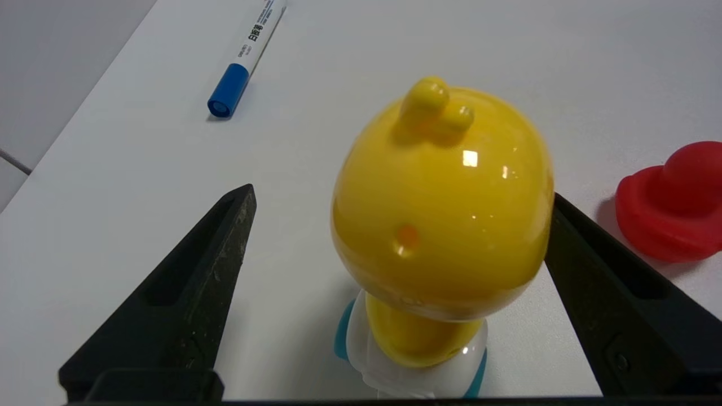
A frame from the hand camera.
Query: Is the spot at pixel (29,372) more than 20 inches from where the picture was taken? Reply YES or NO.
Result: NO
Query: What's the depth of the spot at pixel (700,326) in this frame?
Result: 2.7 inches
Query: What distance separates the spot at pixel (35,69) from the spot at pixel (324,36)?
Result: 7.8 inches
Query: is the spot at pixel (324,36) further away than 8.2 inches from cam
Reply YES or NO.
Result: YES
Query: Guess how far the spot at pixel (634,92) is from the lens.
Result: 8.6 inches
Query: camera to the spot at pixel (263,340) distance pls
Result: 6.4 inches
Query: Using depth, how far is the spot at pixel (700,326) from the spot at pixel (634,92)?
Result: 8.0 inches
